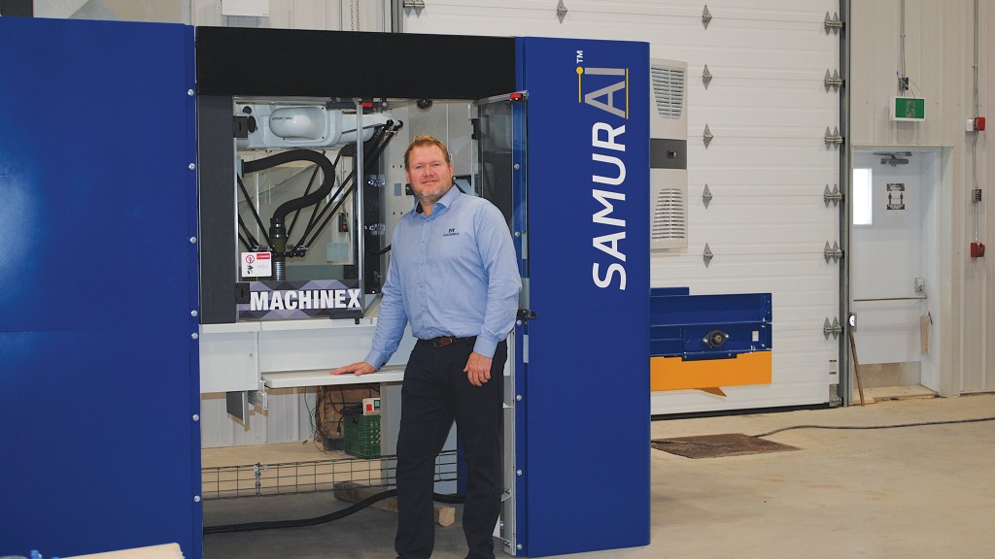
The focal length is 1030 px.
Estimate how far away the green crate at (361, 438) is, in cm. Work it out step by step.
Opposite edges: (361, 414), (361, 458)
Physical size ~ 27.3 cm
Apparent size = 458 - 414 = 44 px
Distance from the camera = focal length * physical size / apparent size = 1030 * 27.3 / 44 = 639.1 cm
